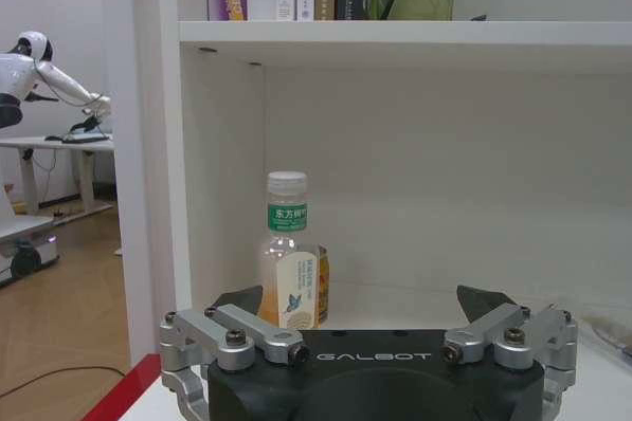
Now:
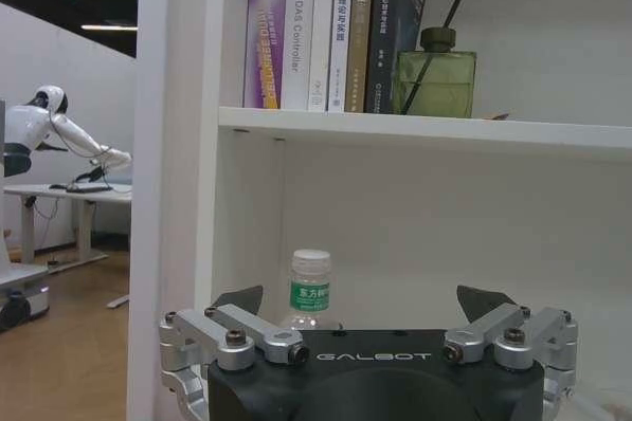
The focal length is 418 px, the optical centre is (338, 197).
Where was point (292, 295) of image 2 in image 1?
[269, 217]
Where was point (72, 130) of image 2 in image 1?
[60, 78]
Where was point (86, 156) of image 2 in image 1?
[77, 104]
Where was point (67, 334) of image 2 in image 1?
[78, 280]
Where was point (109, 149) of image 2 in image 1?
[100, 97]
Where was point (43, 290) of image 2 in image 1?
[51, 240]
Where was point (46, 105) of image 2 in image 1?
[29, 52]
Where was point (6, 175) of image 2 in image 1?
[0, 127]
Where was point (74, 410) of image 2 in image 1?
[91, 348]
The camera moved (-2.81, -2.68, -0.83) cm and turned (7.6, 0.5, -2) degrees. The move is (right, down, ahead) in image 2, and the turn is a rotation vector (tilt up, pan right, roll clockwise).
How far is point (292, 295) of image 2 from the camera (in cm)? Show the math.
Match in image 1: (269, 217)
Lens distortion: small
With the camera's turn undone = (269, 217) rotated by (-7.6, -0.5, 2) degrees = (263, 271)
Parallax in x = 263 - 292 = -29 px
Pixels from centre = 263 - 338 = -75 px
Depth = (focal length * move right - pixels from centre * move ahead) / parallax = (418 * (-2.81) - (-75) * (-0.83)) / (-29) = (-1174.58 - 62.25) / (-29) = -1236.83 / (-29) = 42.6 cm
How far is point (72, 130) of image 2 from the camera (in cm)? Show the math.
Match in image 1: (60, 78)
Lens distortion: small
With the camera's turn undone = (60, 78) rotated by (-7.6, -0.5, 2) degrees = (66, 126)
Parallax in x = 66 - 72 = -6 px, too small to triangulate
Estimated depth ~ 250.9 cm
